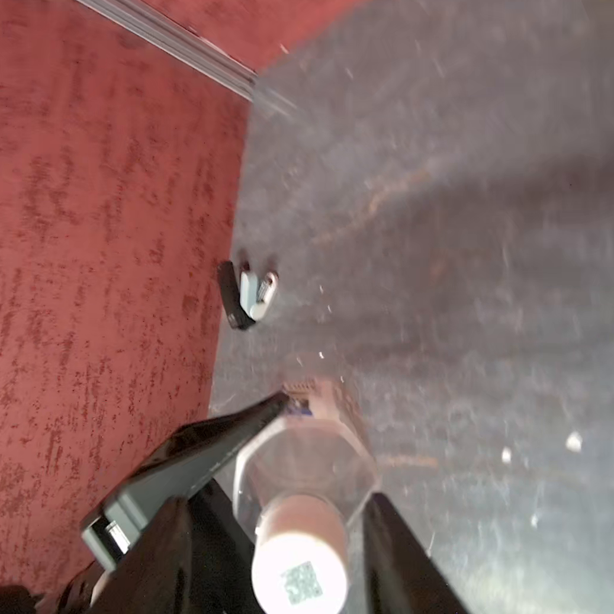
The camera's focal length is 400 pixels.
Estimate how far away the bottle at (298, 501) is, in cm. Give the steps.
True span ≈ 10.1 cm
Opposite edges: (266, 612), (335, 379)
Span in the image = √((335 - 266)² + (612 - 379)²) = 243 px
Depth = focal length · true span / span in the image = 400 · 10.1 / 243 = 16.6 cm
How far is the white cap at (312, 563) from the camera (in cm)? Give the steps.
True span ≈ 2.8 cm
Opposite edges: (252, 563), (346, 563)
Span in the image = 346 - 252 = 94 px
Depth = focal length · true span / span in the image = 400 · 2.8 / 94 = 11.9 cm
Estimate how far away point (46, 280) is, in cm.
57.6
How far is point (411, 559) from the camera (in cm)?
7.2
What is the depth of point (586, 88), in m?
0.317
